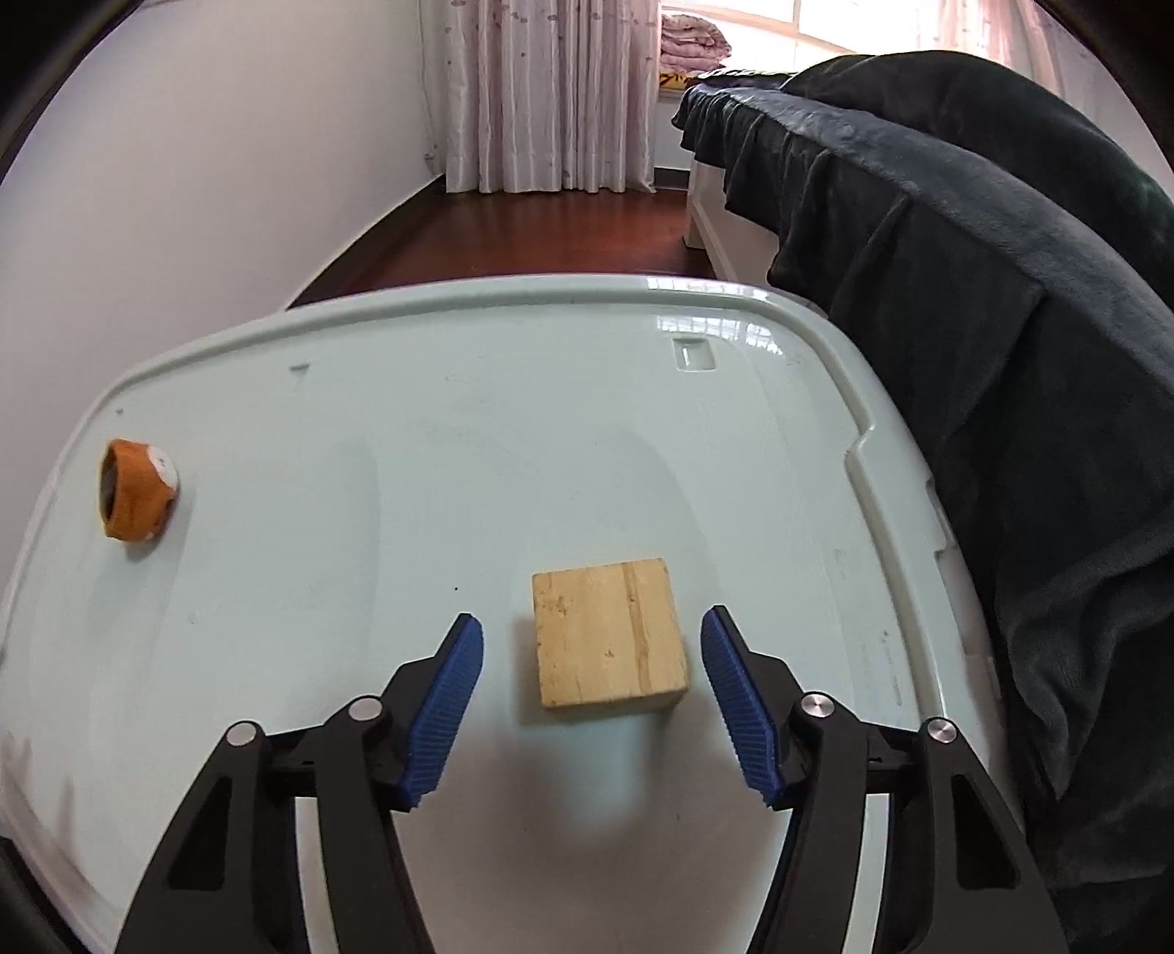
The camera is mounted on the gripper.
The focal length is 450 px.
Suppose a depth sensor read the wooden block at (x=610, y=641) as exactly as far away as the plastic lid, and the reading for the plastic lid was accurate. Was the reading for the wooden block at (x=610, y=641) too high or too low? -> Too high.
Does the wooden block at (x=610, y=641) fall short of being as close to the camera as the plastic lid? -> No.
